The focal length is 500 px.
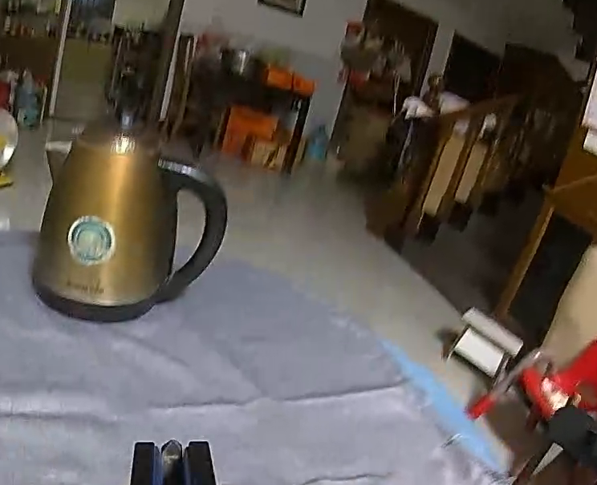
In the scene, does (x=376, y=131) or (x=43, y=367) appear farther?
(x=376, y=131)

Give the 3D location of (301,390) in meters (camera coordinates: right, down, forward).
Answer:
(0.006, 0.162, 0.531)

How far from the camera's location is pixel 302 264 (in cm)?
255.2

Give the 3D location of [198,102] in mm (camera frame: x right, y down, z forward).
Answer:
(-842, -1290, 4300)

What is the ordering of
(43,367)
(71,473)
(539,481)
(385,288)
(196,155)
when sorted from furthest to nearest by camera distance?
(196,155), (385,288), (539,481), (43,367), (71,473)

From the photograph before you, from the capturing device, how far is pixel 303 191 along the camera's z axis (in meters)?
3.94

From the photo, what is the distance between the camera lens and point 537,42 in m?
5.14

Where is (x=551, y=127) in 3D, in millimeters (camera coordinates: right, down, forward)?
(2006, -940, 3401)

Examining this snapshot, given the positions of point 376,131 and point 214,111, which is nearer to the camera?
point 214,111

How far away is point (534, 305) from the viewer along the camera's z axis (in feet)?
7.33

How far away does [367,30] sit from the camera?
490.7 cm

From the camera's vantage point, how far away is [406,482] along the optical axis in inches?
17.63

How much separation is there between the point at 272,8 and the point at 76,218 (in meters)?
4.60

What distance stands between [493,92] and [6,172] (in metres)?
5.40

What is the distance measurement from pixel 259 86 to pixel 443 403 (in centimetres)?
379.0

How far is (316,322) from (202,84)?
392.6 cm

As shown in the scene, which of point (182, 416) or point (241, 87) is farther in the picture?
point (241, 87)

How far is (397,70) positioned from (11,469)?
5525 millimetres

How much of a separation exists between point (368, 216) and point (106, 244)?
3.48 m

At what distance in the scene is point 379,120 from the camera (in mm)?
4913

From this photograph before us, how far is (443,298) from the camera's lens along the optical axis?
9.164 feet

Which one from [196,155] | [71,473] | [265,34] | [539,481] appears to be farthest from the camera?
[265,34]

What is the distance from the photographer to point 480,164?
3424 mm
